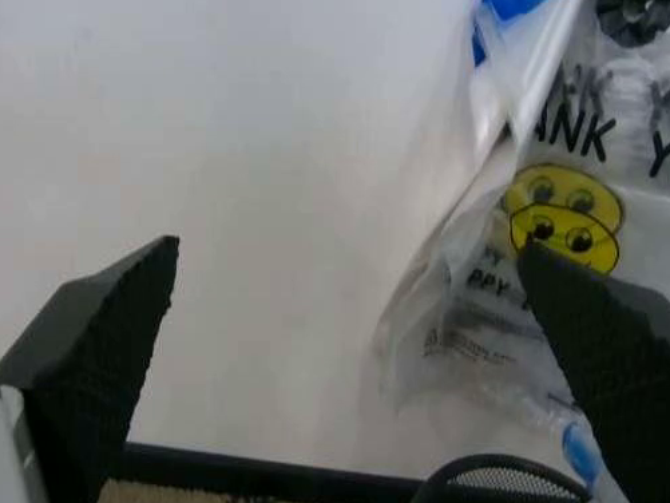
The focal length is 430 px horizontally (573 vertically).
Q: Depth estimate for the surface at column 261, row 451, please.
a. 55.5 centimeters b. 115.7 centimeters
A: a
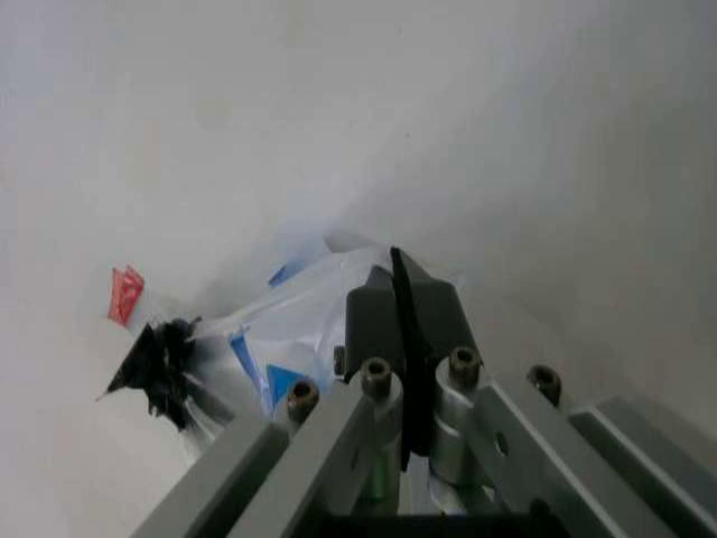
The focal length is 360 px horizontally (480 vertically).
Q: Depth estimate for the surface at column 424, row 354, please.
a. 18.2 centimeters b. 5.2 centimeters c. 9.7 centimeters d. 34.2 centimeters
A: c
